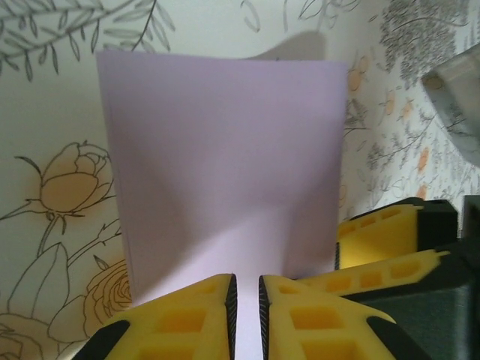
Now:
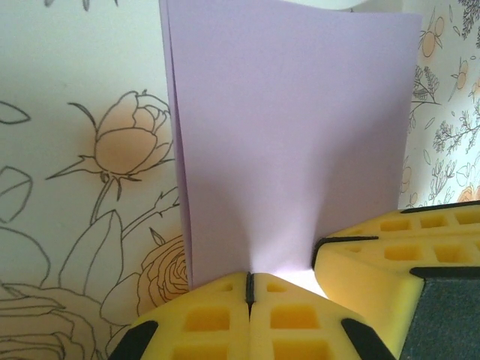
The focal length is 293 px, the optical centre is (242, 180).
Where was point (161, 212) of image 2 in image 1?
[104, 241]
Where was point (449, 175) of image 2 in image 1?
[385, 189]
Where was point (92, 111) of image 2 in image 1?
[37, 161]
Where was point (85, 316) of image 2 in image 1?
[32, 336]
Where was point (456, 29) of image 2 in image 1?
[380, 65]
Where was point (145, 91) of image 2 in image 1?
[86, 142]
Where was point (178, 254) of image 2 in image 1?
[122, 276]
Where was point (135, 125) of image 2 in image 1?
[77, 170]
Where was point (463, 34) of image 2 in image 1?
[387, 69]
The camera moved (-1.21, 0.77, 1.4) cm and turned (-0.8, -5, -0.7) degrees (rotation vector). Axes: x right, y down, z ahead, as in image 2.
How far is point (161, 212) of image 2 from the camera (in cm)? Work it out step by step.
Same point in image 1: (104, 241)
Lens distortion: small
Without the rotation = (104, 241) rotated by (0.8, 5, 0.7) degrees = (134, 233)
Shift in x = 134 - 161 = -27 px
Pixels from centre = 134 - 242 = -108 px
Depth = (focal length * move right - pixels from centre * move ahead) / shift = (293 * (-1.21) - (-108) * 1.4) / (-27) = (-354.53 - (-151.2)) / (-27) = -203.33 / (-27) = 7.5 cm
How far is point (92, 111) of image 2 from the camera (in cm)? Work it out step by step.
Same point in image 1: (37, 161)
Lens distortion: small
Without the rotation = (37, 161) rotated by (0.8, 5, 0.7) degrees = (73, 156)
Shift in y = 156 - 111 = 45 px
Pixels from centre = 156 - 180 = -24 px
Depth = (focal length * move down - pixels from centre * move ahead) / shift = (293 * 0.77 - (-24) * 1.4) / 45 = (225.61 - (-33.6)) / 45 = 259.21 / 45 = 5.8 cm
